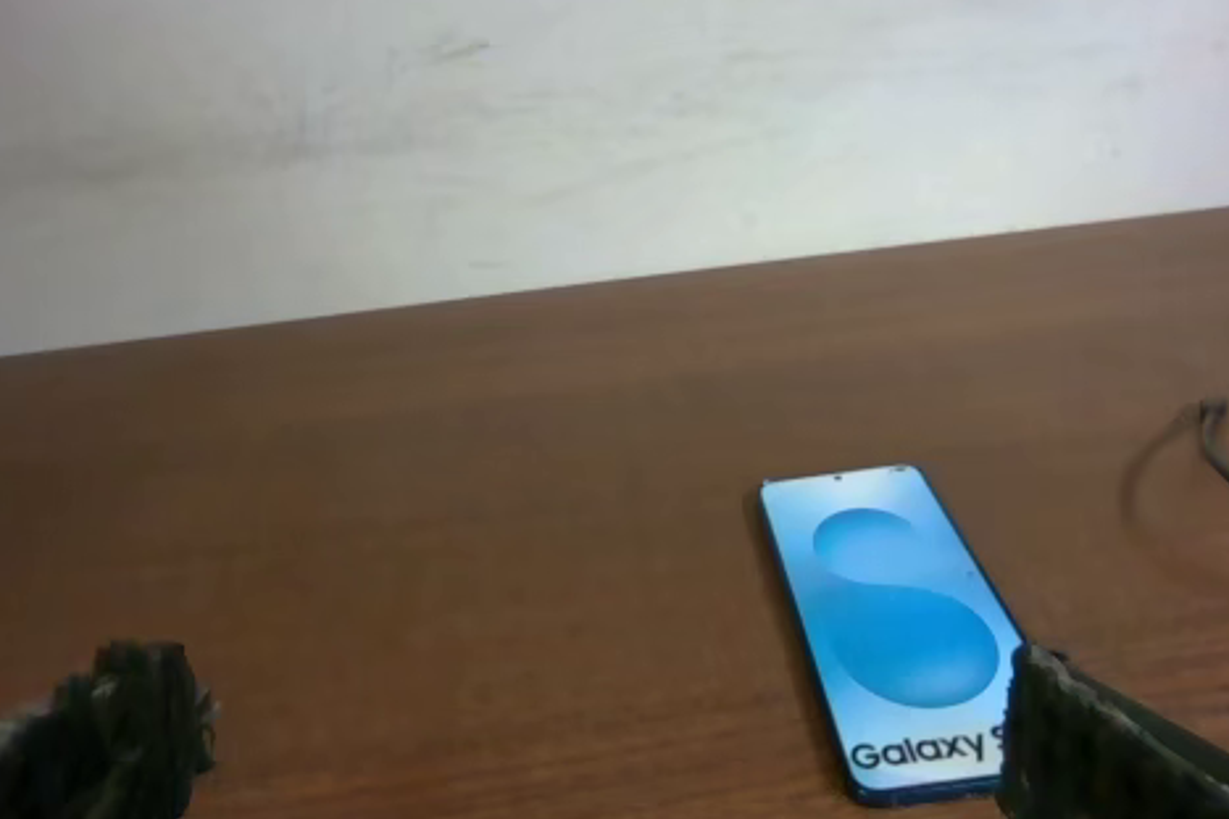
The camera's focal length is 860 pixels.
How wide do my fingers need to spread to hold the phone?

7.4 cm

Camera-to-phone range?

31.1 cm

